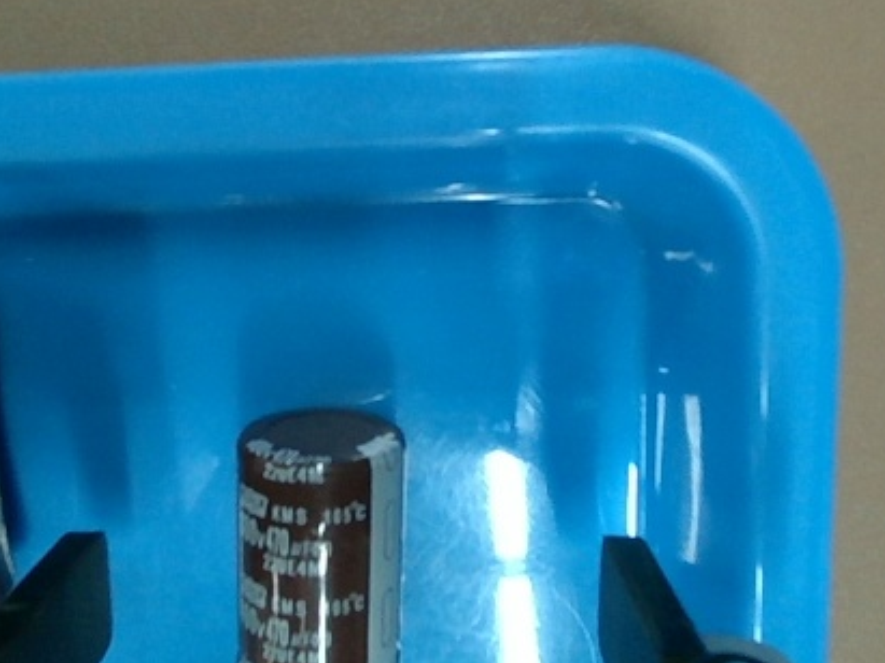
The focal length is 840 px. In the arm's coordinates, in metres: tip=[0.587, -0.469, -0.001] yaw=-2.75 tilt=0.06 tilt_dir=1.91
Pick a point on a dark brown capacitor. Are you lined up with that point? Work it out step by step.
Dark brown capacitor: at (321, 472)
Where the gripper would land: (355, 580)
Offset right in the picture ≈ -0.003 m
Offset up in the picture ≈ 0.032 m
Picture right, in the arm's axes = (cos(yaw), sin(yaw)) = (cos(-2.75), sin(-2.75)) = (-0.924, -0.382)
Picture up, in the arm's axes = (-sin(yaw), cos(yaw)) = (0.382, -0.924)
Move = offset right × picture right + offset up × picture up = -0.003 × (-0.924, -0.382) + 0.032 × (0.382, -0.924) = (0.015, -0.028) m
New position = tip + move = (0.587, -0.469) + (0.015, -0.028) = (0.602, -0.497) m
Length of the move = √(0.015² + (-0.028)²) = 0.032 m
Lined up (within 0.02 m)? 0.032 ≥ 0.02, so no
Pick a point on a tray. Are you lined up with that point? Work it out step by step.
Tray: at (560, 261)
Where the gripper would land: (355, 580)
Offset right in the picture ≈ 0.041 m
Offset up in the picture ≈ 0.062 m
Picture right, in the arm's axes = (cos(yaw), sin(yaw)) = (cos(-2.75), sin(-2.75)) = (-0.924, -0.382)
Picture up, in the arm's axes = (-sin(yaw), cos(yaw)) = (0.382, -0.924)
Move = offset right × picture right + offset up × picture up = 0.041 × (-0.924, -0.382) + 0.062 × (0.382, -0.924) = (-0.014, -0.073) m
New position = tip + move = (0.587, -0.469) + (-0.014, -0.073) = (0.573, -0.542) m
Length of the move = √((-0.014)² + (-0.073)²) = 0.074 m
Lined up (within 0.02 m)? 0.074 ≥ 0.02, so no
